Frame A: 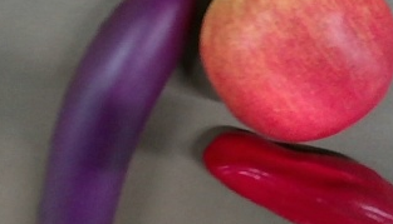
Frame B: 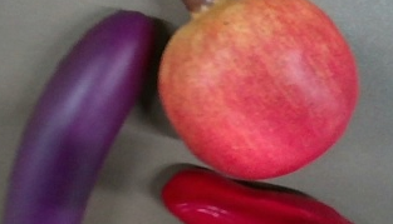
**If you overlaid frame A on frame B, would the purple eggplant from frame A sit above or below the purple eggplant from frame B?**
Above

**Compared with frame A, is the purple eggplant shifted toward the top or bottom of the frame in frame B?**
Bottom

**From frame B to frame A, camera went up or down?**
Down

